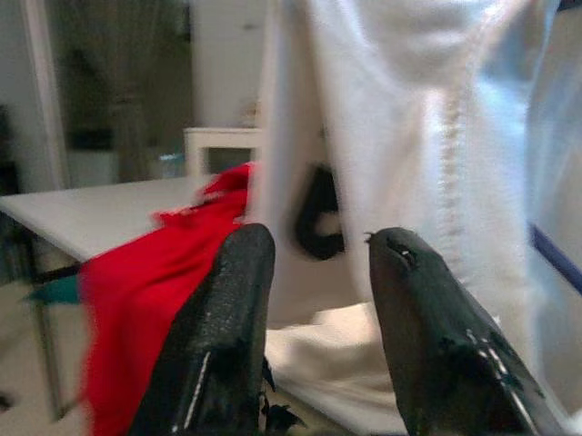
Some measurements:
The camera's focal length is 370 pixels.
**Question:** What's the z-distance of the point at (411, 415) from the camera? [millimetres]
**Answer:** 69

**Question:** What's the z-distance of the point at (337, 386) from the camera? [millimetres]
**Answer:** 345

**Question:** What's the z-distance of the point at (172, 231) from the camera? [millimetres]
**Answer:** 680

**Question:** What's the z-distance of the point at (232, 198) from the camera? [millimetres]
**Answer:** 713

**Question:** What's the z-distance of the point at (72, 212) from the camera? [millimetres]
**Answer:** 886

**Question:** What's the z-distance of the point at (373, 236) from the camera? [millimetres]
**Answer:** 98

